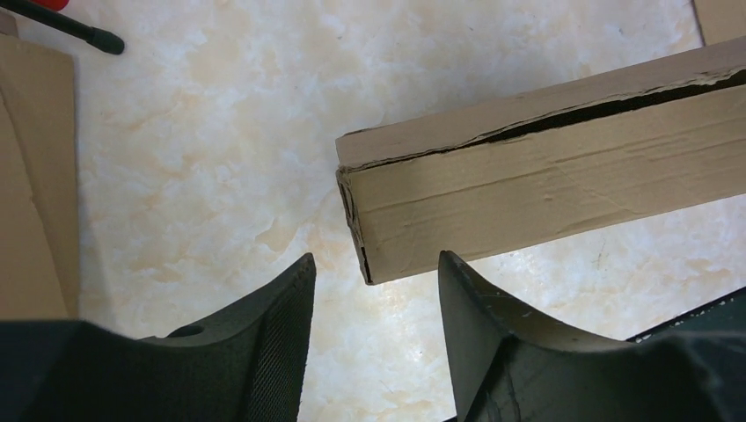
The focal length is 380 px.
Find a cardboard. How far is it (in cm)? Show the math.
Location: (604, 149)
Edge pixels: (537, 90), (572, 234)
Size in pixels = √((572 − 537)² + (234 − 90)²) = 148 px
True size ≈ 8.4 cm
Distance = focal length × true size ÷ size in pixels = 380 × 8.4 ÷ 148 = 21.6 cm
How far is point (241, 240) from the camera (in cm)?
36.8
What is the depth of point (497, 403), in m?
0.077
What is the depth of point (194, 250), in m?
0.366
